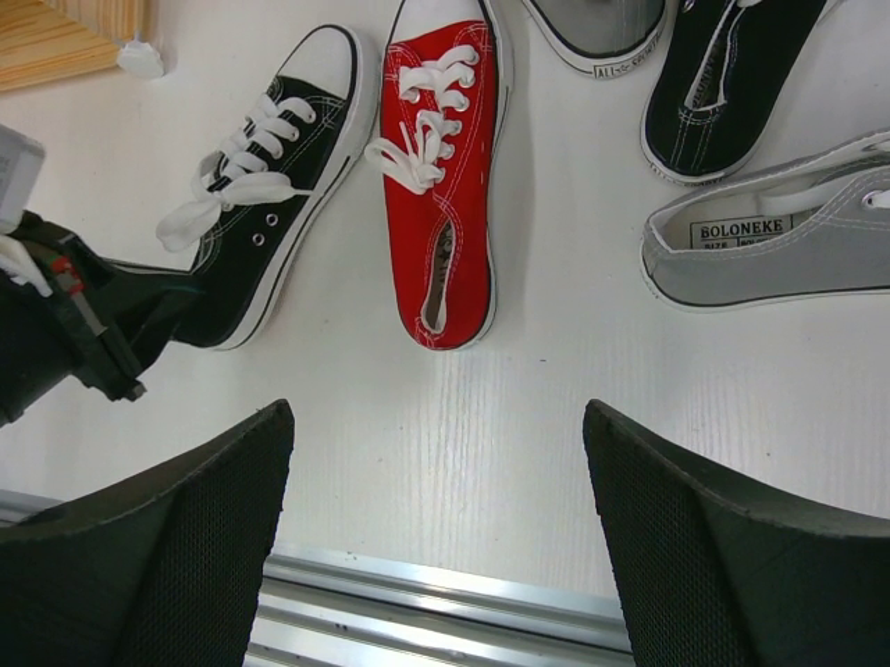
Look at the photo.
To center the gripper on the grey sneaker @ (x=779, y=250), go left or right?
right
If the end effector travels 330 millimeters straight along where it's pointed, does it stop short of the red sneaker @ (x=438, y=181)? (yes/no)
no
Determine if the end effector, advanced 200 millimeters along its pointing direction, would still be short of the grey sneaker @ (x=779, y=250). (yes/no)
no
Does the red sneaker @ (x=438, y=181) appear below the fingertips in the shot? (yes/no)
no
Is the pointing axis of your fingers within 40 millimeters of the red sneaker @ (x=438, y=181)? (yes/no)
no
